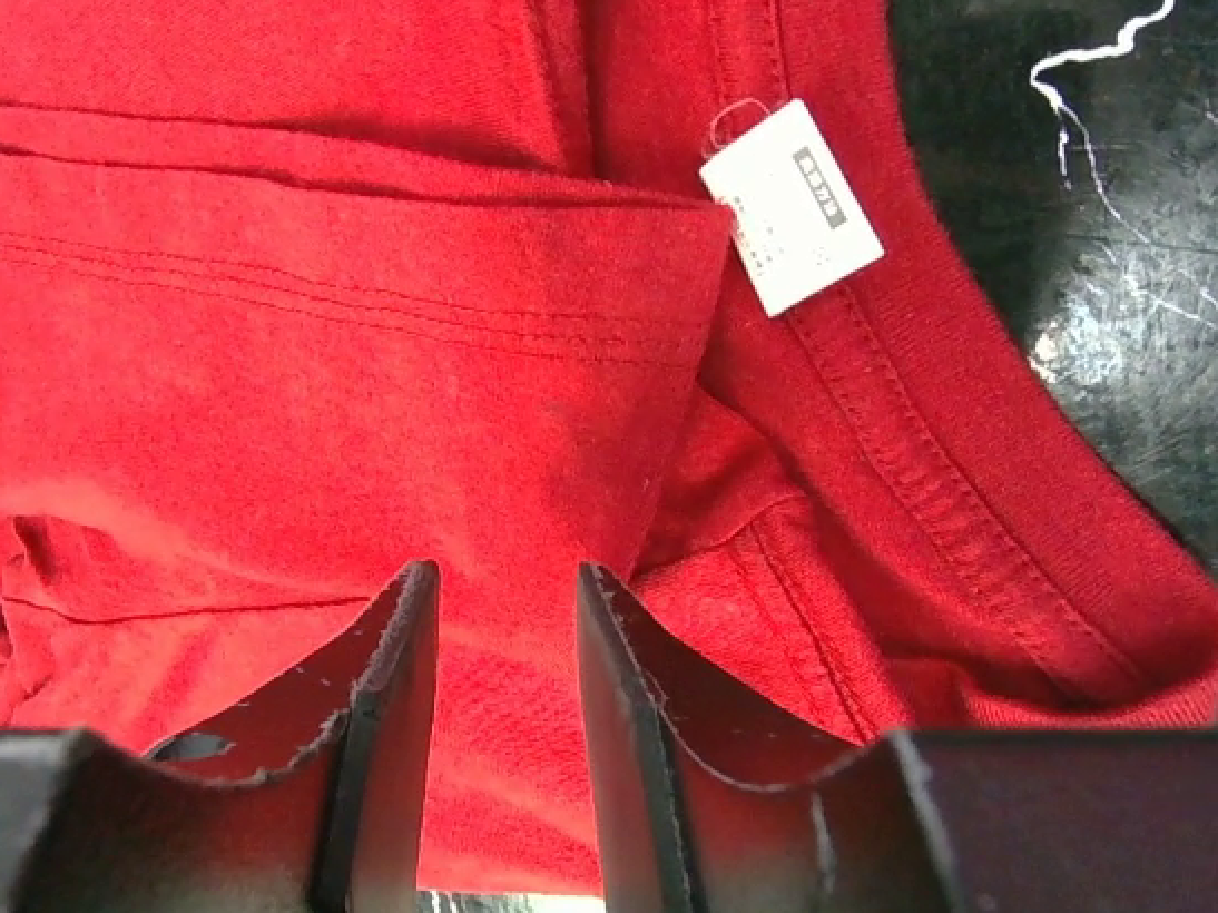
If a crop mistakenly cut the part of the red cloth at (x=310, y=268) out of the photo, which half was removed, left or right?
Left

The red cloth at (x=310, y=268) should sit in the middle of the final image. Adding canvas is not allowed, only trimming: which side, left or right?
Right

